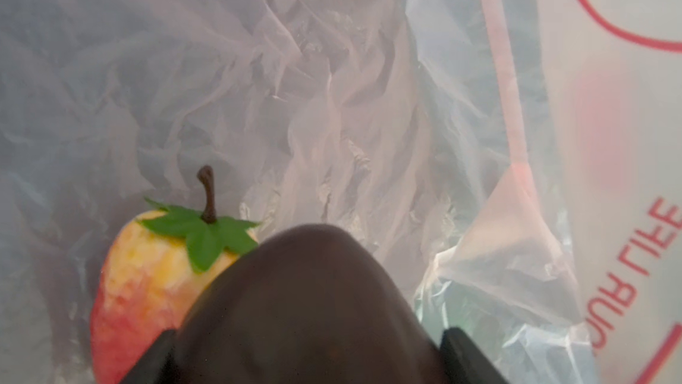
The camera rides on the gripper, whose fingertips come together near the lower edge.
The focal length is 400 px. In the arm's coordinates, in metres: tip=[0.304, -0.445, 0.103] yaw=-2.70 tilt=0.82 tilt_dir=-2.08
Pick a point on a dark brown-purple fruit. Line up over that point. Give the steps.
Dark brown-purple fruit: at (313, 378)
Spot straight below the gripper: (307, 363)
Offset right in the picture ~ -0.012 m
Offset up in the picture ~ 0.009 m (as if seen from straight overhead; perspective puts the point's pixel below the landing spot)
Picture right, in the arm's axes = (cos(yaw), sin(yaw)) = (cos(-2.70), sin(-2.70)) = (-0.904, -0.427)
Picture up, in the arm's axes = (-sin(yaw), cos(yaw)) = (0.427, -0.904)
Move = offset right * picture right + offset up * picture up = -0.012 * (-0.904, -0.427) + 0.009 * (0.427, -0.904) = (0.015, -0.003) m
Target = tip + move = (0.304, -0.445) + (0.015, -0.003) = (0.319, -0.448) m
Distance to move = sqrt(0.015**2 + (-0.003)**2) = 0.015 m
Lined up before the move (within 0.02 m)? 0.015 < 0.02, so yes
